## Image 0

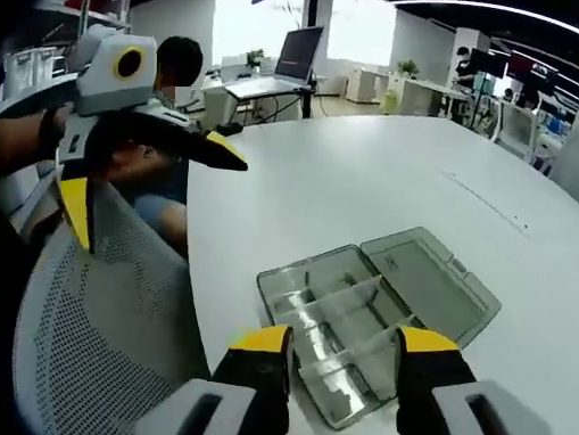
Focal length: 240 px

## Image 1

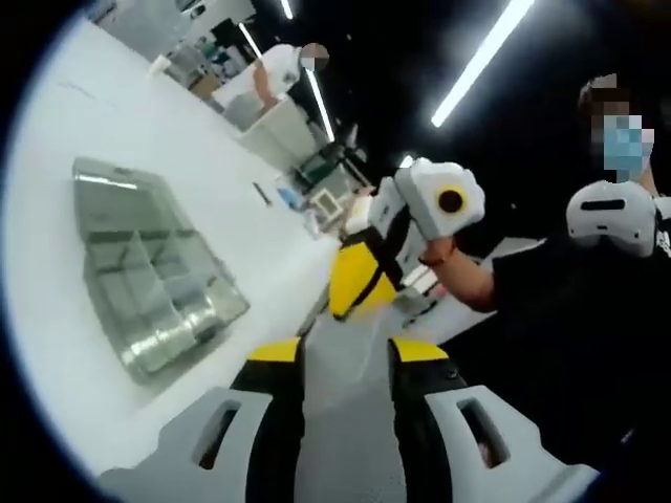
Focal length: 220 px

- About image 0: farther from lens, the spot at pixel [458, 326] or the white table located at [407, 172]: The white table located at [407, 172].
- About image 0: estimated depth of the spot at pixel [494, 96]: 274 centimetres.
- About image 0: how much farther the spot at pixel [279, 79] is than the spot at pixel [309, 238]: 63 centimetres.
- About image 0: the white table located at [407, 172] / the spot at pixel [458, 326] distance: 39 centimetres.
